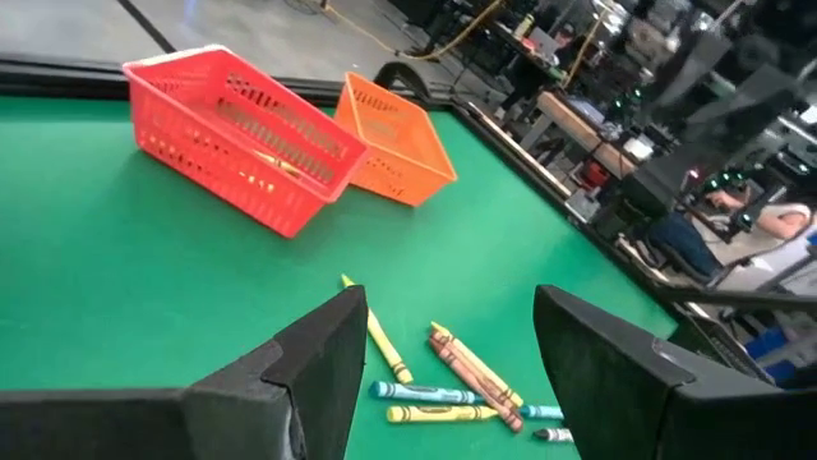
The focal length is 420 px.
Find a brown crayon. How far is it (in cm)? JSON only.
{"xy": [512, 419], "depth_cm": 29.3}
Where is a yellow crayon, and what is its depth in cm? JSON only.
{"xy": [387, 353], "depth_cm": 27.1}
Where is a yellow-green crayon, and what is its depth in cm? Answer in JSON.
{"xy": [401, 414], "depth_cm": 24.4}
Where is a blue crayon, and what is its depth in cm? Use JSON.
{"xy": [387, 390], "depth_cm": 24.9}
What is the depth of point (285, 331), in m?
0.079
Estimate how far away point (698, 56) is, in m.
0.318
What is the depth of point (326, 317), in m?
0.085
